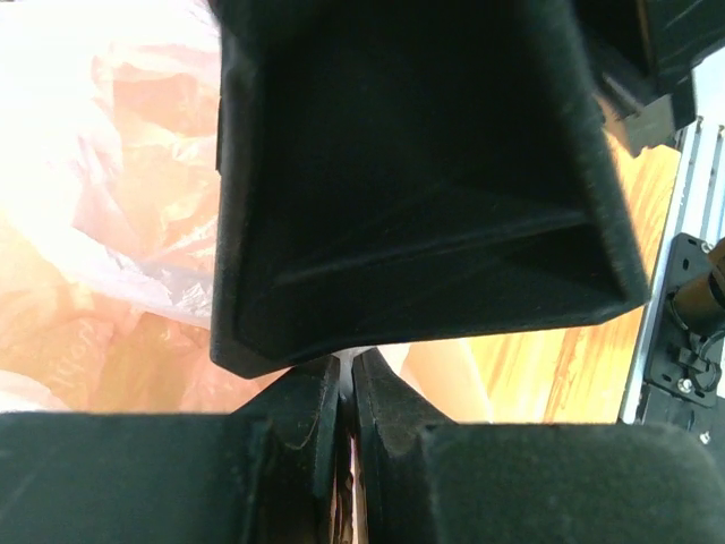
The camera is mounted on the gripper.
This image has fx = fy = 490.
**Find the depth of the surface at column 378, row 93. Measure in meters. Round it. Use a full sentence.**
The z-distance from the camera to the surface at column 378, row 93 is 0.05 m.

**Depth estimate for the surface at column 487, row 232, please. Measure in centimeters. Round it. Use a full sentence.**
The surface at column 487, row 232 has a depth from the camera of 6 cm.

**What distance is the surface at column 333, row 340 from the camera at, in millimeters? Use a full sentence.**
The surface at column 333, row 340 sits 91 mm from the camera.

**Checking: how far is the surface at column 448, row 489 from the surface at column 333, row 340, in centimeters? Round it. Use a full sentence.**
In the real scene, the surface at column 448, row 489 and the surface at column 333, row 340 are separated by 6 cm, point to point.

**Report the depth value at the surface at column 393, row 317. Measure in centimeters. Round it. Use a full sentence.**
The surface at column 393, row 317 sits 9 cm from the camera.

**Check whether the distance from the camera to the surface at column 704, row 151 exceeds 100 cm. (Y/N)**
N

